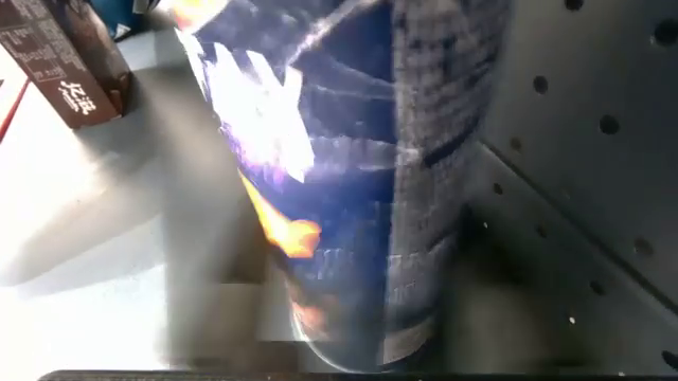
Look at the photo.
Operator: Does the surface at (168, 297) or the surface at (172, 137) sit farther from the camera?
A. the surface at (168, 297)
B. the surface at (172, 137)
Robot: B. the surface at (172, 137)
Operator: Out of the surface at (250, 346) and the surface at (72, 65), which one is the farther away?
A. the surface at (250, 346)
B. the surface at (72, 65)
Robot: B. the surface at (72, 65)
Operator: Of the surface at (18, 338) and the surface at (142, 112), which is a longer way from the camera?
A. the surface at (142, 112)
B. the surface at (18, 338)
Robot: A. the surface at (142, 112)
Operator: How far do you reckon the surface at (72, 65) is from the surface at (118, 137)?
A. 36 mm
B. 90 mm
C. 57 mm
D. 143 mm
Robot: C. 57 mm
Operator: Could you estimate how far the surface at (118, 137) is from the camera?
A. 270 mm
B. 427 mm
C. 171 mm
Robot: A. 270 mm
